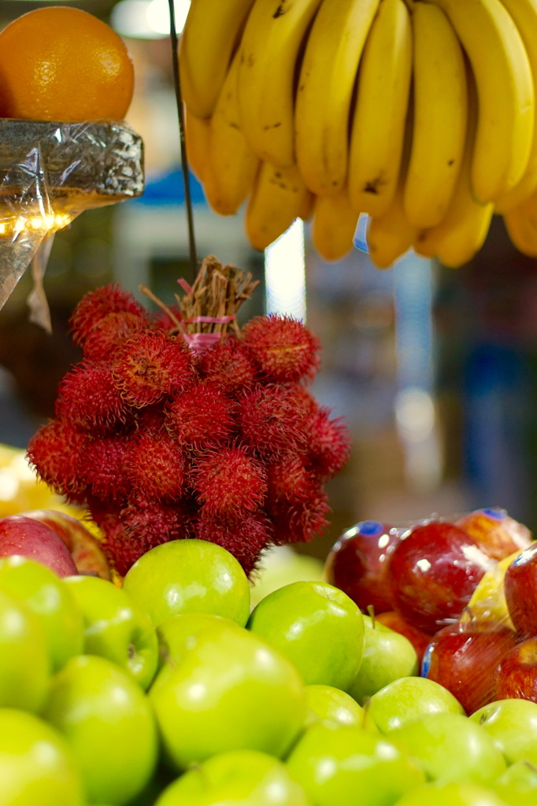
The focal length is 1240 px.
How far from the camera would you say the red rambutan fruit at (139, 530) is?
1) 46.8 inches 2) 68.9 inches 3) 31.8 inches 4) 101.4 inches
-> 3
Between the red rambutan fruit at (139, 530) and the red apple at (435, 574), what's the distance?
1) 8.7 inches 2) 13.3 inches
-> 1
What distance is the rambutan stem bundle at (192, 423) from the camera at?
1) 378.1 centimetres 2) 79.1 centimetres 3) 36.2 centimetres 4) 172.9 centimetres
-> 2
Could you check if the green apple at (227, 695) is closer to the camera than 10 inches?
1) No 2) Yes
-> 1
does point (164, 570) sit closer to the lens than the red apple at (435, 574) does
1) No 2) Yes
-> 2
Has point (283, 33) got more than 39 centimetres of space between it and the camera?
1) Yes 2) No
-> 1
